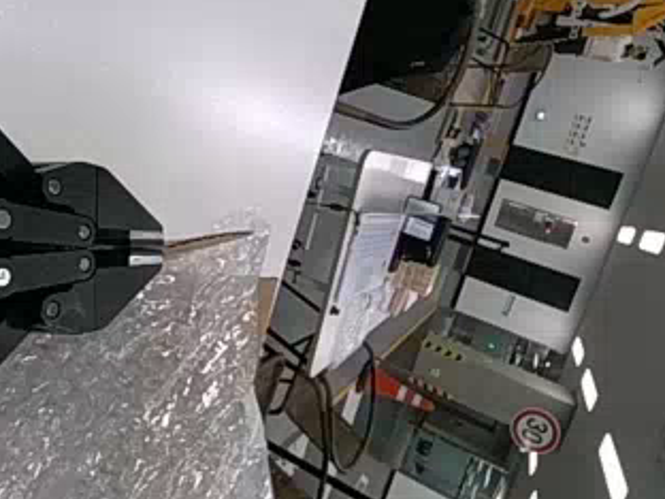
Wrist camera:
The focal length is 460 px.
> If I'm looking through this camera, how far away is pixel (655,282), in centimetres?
550.6
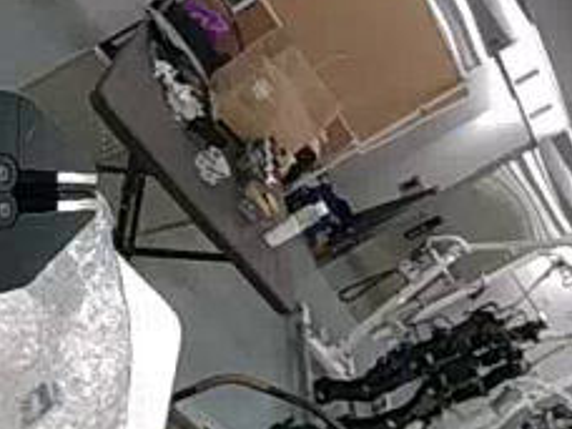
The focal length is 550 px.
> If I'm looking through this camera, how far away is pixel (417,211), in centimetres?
460.1
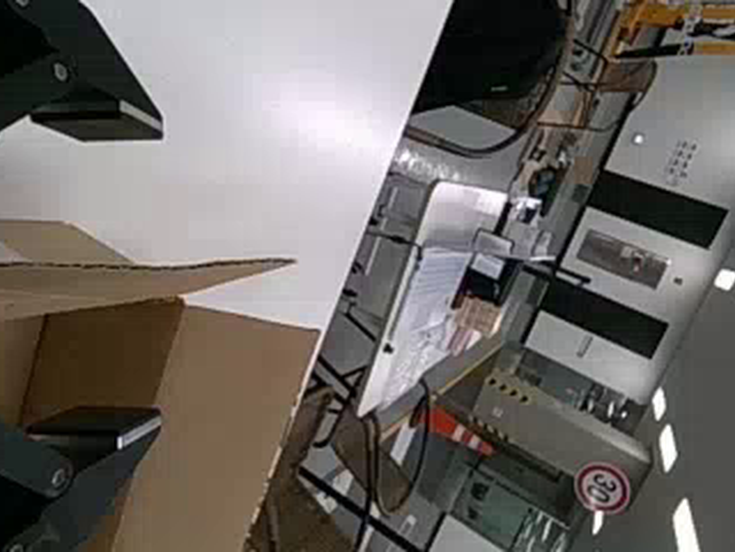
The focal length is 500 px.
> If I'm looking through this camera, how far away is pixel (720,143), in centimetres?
794.0
